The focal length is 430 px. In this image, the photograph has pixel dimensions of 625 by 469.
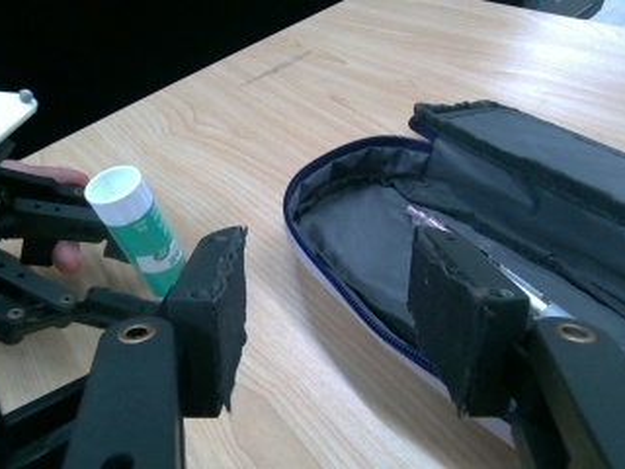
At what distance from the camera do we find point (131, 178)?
0.18 meters

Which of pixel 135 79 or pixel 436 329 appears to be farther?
pixel 135 79

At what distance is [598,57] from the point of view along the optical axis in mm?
381

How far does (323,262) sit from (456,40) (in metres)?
0.34

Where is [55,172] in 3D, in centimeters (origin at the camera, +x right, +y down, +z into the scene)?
(-16.0, -3.8, 25.6)

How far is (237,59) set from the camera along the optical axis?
18.51 inches

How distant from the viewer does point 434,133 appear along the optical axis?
26.7cm

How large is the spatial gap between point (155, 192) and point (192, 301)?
11.04 inches

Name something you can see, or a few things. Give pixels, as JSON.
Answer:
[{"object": "thin pen", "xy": [508, 274]}]

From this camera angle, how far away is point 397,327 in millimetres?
206

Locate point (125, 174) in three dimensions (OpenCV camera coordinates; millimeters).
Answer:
(-83, -27, 185)

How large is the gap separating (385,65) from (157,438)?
422 mm

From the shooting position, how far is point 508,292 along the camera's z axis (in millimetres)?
74

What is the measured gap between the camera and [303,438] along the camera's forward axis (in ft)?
0.63

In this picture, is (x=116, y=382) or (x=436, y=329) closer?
(x=116, y=382)

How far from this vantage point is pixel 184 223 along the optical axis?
0.30 meters

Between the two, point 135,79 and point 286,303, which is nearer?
point 286,303

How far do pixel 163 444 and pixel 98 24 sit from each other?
0.72 meters
